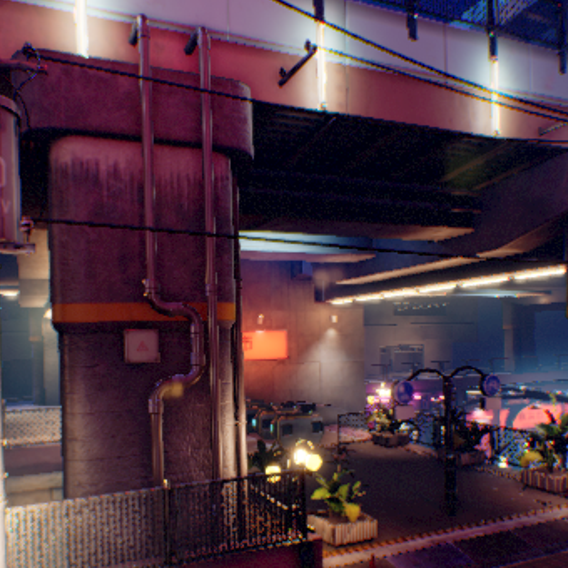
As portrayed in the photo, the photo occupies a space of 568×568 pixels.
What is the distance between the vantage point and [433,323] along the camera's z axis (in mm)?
66850

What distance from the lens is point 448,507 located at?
12.3 m

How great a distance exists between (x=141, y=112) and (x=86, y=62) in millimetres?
1164

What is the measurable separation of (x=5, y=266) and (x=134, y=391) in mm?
21494

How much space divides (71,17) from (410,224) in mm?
11252

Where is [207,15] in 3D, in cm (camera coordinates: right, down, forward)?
(-157, -528, 1124)

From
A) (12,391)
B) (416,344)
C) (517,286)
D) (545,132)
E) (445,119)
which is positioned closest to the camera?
(445,119)

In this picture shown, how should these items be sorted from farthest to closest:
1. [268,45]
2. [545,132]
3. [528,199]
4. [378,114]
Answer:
[528,199]
[545,132]
[378,114]
[268,45]

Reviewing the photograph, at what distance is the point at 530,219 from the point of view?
16.8 m

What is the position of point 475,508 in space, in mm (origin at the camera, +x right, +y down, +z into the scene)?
(4553, 5434, 12733)

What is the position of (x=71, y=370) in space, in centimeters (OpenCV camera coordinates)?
(-363, 148, 869)

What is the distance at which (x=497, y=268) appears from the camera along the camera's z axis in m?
19.6

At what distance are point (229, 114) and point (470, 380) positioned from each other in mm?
35797

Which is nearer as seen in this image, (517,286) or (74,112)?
(74,112)

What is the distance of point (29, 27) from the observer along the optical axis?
31.7 feet

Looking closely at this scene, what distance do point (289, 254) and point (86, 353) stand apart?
14160 millimetres

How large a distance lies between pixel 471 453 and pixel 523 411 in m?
29.2

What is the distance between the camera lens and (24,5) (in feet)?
31.7

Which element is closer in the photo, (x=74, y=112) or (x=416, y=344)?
(x=74, y=112)

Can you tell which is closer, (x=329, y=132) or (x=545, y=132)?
(x=329, y=132)

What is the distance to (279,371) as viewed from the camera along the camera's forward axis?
29338 mm

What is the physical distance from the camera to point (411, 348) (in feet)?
221

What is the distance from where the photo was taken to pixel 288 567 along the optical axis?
27.5ft
